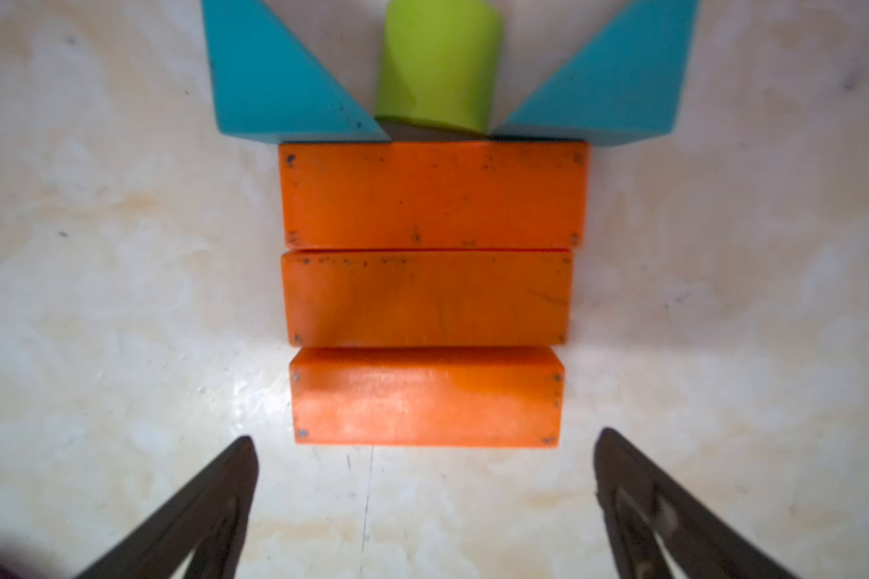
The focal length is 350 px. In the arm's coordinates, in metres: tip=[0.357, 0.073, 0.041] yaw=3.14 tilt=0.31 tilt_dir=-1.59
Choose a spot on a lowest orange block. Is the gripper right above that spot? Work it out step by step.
Lowest orange block: at (426, 395)
Spot straight below the gripper: (418, 422)
Gap right in the picture ≈ 0.003 m
Gap up in the picture ≈ 0.009 m
Picture right, in the arm's axes = (cos(yaw), sin(yaw)) = (cos(3.14), sin(3.14)) = (-1.000, 0.002)
Picture up, in the arm's axes = (-sin(yaw), cos(yaw)) = (-0.002, -1.000)
Move = gap right × picture right + gap up × picture up = 0.003 × (-1.000, 0.002) + 0.009 × (-0.002, -1.000) = (-0.003, -0.009) m
New position = tip + move = (0.357, 0.073) + (-0.003, -0.009) = (0.354, 0.064) m
Distance to move = √((-0.003)² + (-0.009)²) = 0.009 m
Lined up (within 0.02 m)? 0.009 < 0.02, so yes
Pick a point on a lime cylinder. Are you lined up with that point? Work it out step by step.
Lime cylinder: at (440, 59)
Spot straight below the gripper: (418, 422)
Gap right in the picture ≈ 0.006 m
Gap up in the picture ≈ 0.101 m
Picture right, in the arm's axes = (cos(yaw), sin(yaw)) = (cos(3.14), sin(3.14)) = (-1.000, 0.002)
Picture up, in the arm's axes = (-sin(yaw), cos(yaw)) = (-0.002, -1.000)
Move = gap right × picture right + gap up × picture up = 0.006 × (-1.000, 0.002) + 0.101 × (-0.002, -1.000) = (-0.006, -0.101) m
New position = tip + move = (0.357, 0.073) + (-0.006, -0.101) = (0.351, -0.028) m
Distance to move = √((-0.006)² + (-0.101)²) = 0.101 m
Lined up (within 0.02 m)? 0.101 ≥ 0.02, so no
